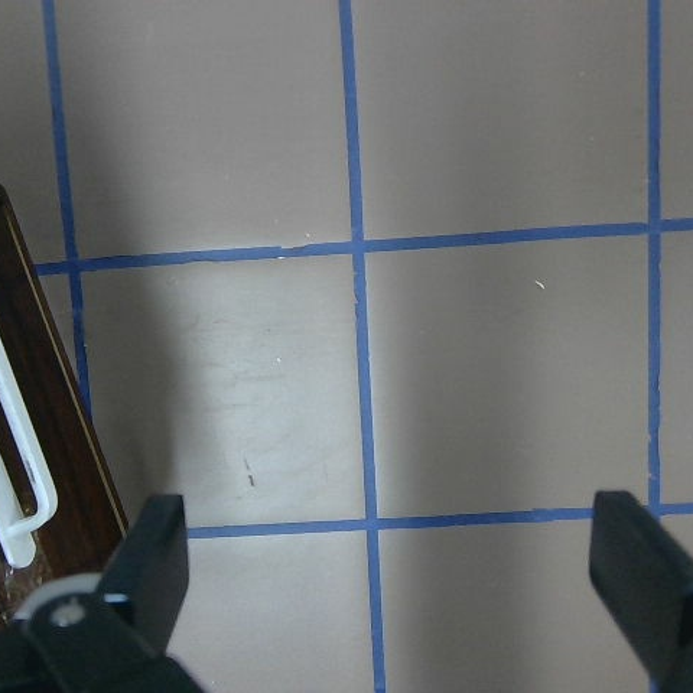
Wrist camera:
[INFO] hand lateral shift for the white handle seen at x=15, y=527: left: 21.1 cm
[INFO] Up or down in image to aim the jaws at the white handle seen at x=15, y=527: down
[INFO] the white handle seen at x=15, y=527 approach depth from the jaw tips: 22.1 cm
